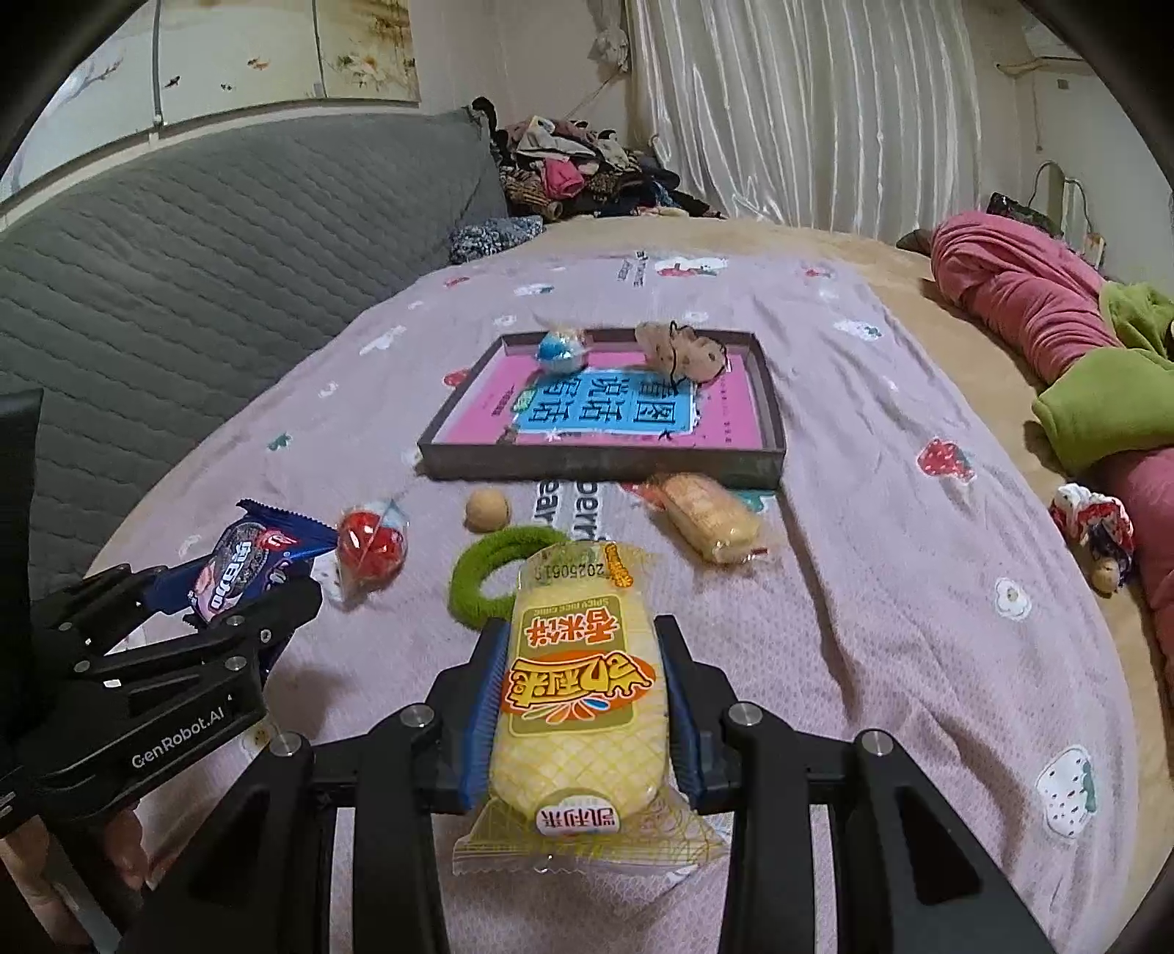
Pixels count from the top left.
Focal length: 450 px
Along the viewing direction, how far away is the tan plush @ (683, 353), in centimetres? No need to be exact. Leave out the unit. 40
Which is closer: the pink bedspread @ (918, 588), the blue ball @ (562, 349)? pink bedspread
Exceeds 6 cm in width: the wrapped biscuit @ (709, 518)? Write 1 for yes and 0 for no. 0
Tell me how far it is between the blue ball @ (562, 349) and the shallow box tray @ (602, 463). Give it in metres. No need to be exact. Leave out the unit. 0.17
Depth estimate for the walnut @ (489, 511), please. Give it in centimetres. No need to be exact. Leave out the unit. 32
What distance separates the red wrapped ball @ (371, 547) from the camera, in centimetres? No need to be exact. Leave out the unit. 27
